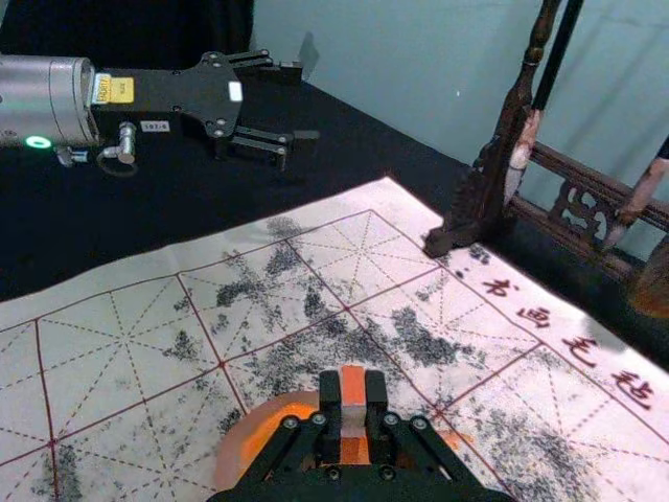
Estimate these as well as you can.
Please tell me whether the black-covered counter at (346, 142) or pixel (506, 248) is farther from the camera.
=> The black-covered counter at (346, 142)
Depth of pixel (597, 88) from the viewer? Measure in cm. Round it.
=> 35 cm
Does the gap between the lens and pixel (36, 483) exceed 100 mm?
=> Yes
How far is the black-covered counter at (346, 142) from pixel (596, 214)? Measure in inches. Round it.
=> 13 in
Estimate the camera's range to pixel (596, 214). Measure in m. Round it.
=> 0.29 m
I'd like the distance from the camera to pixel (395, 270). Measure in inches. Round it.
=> 14 in
